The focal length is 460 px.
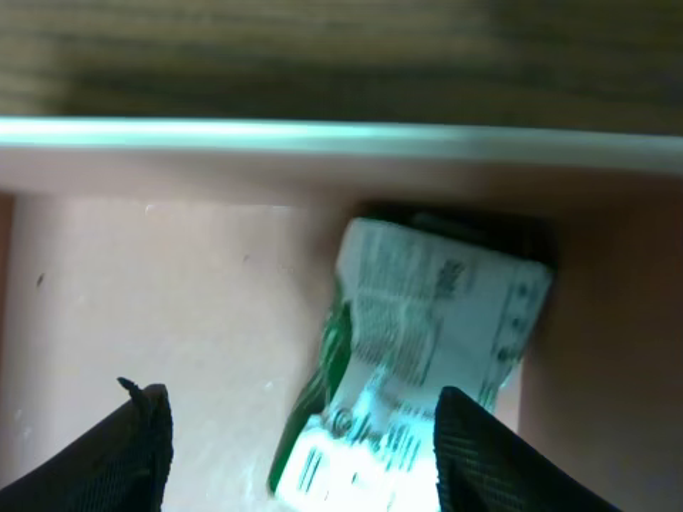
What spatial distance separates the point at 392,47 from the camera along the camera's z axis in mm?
160

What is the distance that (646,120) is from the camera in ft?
0.51

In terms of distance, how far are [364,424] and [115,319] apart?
0.10m

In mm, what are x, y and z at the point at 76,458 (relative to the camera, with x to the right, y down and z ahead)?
(-37, 28, 61)

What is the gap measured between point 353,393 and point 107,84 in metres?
0.14

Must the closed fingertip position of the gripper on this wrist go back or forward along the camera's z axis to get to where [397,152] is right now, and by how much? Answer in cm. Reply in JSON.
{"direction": "back", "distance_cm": 2.2}

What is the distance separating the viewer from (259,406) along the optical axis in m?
0.16

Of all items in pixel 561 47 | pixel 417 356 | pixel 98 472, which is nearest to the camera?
pixel 98 472

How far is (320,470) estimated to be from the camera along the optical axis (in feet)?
0.41

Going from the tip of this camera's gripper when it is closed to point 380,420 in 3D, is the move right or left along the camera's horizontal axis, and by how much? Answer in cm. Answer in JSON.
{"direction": "right", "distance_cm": 1.8}

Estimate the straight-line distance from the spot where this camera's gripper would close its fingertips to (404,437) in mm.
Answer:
41

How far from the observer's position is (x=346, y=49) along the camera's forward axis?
161 millimetres

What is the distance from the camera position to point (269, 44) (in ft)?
0.53

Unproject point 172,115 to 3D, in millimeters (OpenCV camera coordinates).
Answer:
(-62, -51, 164)

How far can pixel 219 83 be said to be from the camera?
164mm

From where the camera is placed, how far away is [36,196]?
165 mm

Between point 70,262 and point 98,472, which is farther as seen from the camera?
point 70,262

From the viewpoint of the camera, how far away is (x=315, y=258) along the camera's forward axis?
0.16 metres

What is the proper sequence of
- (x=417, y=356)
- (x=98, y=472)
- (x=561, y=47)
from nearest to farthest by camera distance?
(x=98, y=472), (x=417, y=356), (x=561, y=47)

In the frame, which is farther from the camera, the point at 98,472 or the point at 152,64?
the point at 152,64

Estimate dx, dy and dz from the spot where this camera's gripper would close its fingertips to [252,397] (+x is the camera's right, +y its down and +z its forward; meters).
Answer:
(-0.023, 0.015, 0.063)

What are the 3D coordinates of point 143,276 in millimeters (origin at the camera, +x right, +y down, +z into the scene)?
(-72, 7, 162)

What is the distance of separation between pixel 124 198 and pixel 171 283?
0.04 m

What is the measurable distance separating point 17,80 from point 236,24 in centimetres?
9.0

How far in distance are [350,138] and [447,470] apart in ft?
0.21

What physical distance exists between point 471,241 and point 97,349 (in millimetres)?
135

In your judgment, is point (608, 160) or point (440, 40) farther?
point (440, 40)
